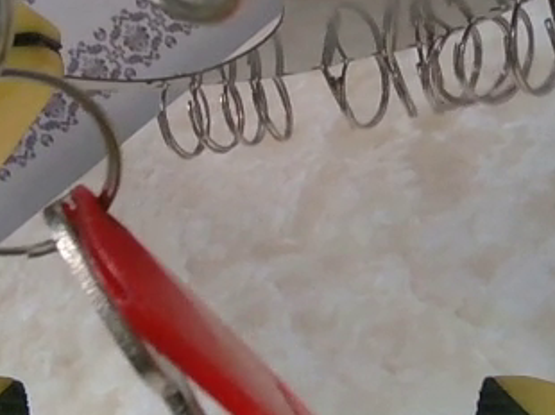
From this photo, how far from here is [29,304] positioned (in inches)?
23.77

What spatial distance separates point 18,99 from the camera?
11.3cm

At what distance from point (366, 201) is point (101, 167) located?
376 mm

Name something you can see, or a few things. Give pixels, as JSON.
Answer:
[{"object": "red key", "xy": [199, 337]}]

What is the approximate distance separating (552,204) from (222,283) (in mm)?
217

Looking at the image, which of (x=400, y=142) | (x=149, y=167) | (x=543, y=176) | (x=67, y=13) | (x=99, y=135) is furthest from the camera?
(x=99, y=135)

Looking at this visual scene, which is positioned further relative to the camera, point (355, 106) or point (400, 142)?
point (355, 106)

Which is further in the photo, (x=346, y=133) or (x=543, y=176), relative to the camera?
(x=346, y=133)

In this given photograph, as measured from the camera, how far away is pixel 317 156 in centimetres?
53.6

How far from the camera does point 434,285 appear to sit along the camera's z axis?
0.386m

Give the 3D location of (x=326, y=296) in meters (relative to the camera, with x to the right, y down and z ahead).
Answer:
(0.029, 0.051, 0.422)

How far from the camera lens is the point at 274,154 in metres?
0.573

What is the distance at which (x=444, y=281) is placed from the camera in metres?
0.383

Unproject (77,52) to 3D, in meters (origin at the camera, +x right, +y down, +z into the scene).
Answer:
(-0.218, -0.169, 0.751)

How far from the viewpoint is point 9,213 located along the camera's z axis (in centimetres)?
76.1

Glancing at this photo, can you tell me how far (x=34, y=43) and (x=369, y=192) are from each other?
1.238ft

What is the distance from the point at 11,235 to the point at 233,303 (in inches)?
14.63

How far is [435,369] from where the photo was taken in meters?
0.348
